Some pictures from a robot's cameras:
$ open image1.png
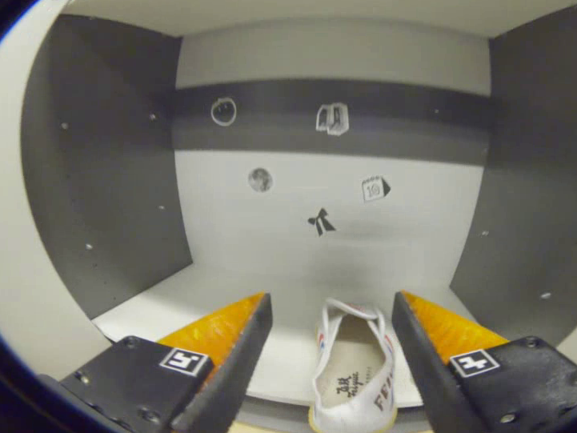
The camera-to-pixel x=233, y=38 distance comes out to 286 millimetres.
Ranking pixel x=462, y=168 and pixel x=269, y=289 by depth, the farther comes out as pixel x=269, y=289.
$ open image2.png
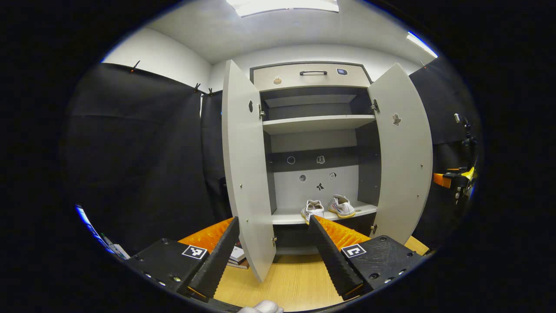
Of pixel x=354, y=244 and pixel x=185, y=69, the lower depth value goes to pixel x=354, y=244.
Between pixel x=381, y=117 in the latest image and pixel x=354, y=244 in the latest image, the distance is 536 millimetres.
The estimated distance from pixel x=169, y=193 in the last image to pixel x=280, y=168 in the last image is 754 millimetres.
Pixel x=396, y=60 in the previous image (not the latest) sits 249 millimetres from the camera.
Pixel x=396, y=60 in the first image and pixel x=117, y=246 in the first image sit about 449 millimetres from each other.
